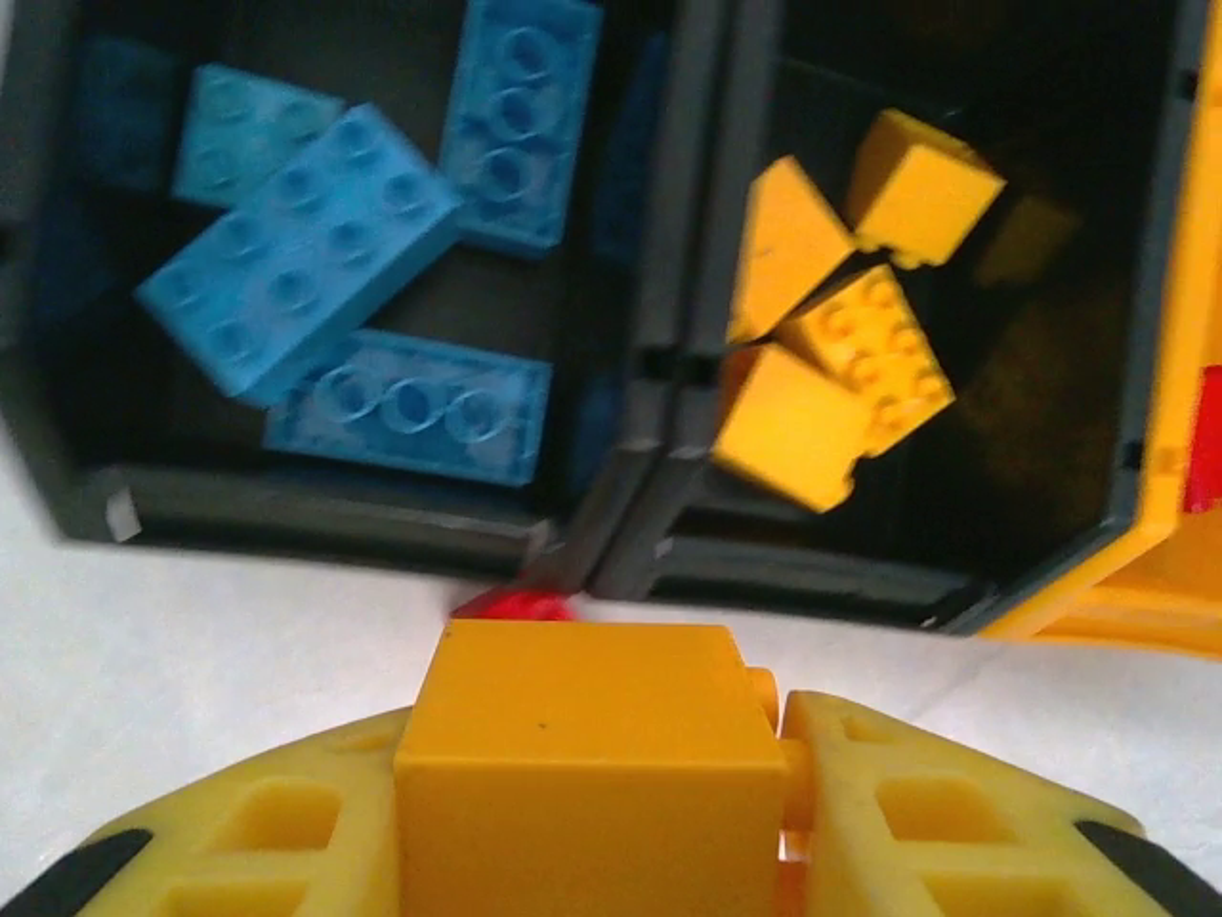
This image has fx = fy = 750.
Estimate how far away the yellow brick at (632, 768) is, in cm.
6.7
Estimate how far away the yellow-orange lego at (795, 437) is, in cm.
20.7
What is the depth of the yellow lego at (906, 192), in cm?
22.3
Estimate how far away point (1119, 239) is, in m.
0.18
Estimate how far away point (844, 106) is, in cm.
23.9
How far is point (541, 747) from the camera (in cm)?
6.6
